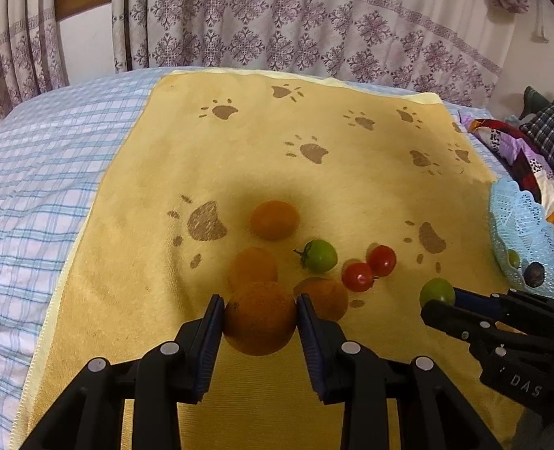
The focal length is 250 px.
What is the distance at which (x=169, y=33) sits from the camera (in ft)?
1.633

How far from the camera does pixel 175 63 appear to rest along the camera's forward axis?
581 mm

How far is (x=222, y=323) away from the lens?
103 millimetres

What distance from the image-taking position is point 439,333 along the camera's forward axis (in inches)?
7.32

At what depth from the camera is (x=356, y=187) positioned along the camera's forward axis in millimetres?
288

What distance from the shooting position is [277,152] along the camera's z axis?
11.95 inches

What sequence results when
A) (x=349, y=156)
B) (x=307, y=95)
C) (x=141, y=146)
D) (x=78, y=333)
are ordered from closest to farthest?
(x=78, y=333) → (x=141, y=146) → (x=349, y=156) → (x=307, y=95)

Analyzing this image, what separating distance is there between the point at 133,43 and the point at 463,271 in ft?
3.038

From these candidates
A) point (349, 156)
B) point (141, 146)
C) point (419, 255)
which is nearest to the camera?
point (419, 255)

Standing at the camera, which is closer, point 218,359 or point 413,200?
point 218,359

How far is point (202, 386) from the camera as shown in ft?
0.209

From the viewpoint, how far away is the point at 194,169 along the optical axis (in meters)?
0.260

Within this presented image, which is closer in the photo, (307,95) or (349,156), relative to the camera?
(349,156)

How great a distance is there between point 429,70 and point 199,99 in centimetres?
92.1

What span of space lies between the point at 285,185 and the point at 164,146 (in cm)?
16.1

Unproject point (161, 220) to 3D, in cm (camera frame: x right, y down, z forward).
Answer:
(-10.4, -0.5, 20.8)

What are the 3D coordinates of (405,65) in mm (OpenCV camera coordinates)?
(506, -621, 728)

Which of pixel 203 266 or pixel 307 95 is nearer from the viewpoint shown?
pixel 203 266

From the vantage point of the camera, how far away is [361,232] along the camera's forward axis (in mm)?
248

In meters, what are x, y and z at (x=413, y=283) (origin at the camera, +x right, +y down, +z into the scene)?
(0.139, 0.056, 0.220)

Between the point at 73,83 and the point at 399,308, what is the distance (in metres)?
1.166

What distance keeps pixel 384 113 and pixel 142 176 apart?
17.62 inches

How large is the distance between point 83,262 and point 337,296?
219 millimetres
